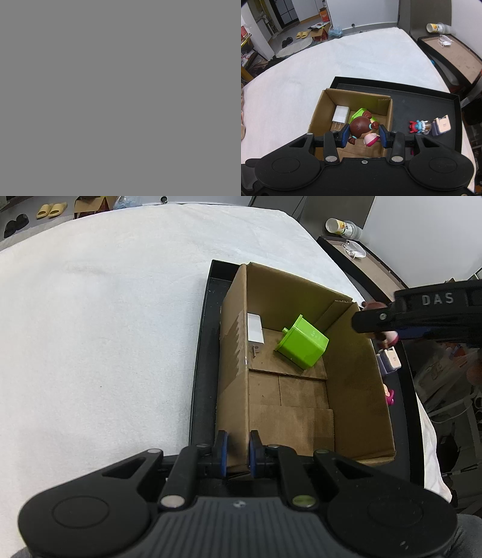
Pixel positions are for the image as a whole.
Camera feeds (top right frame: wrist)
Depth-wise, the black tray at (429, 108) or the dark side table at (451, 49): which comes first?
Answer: the black tray
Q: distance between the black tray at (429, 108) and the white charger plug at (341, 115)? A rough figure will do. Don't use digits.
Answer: two hundred fifty-six millimetres
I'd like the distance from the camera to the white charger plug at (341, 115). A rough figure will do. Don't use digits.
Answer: two hundred eighty-five millimetres
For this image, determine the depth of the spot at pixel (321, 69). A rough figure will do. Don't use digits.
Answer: four hundred twenty-one millimetres
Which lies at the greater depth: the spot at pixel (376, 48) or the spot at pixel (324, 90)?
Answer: the spot at pixel (376, 48)
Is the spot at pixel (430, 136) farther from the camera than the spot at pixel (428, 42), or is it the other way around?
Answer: the spot at pixel (428, 42)
